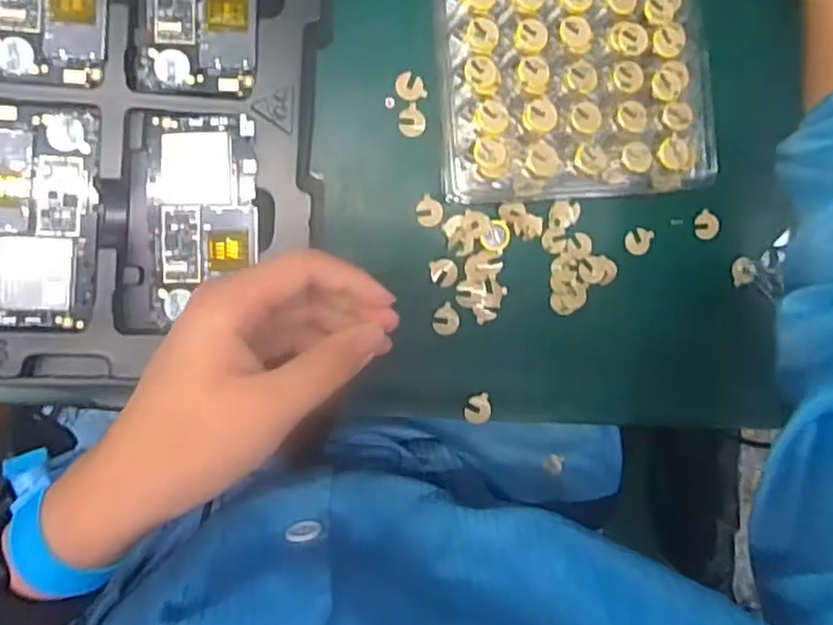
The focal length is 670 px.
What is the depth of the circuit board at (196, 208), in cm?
39.7
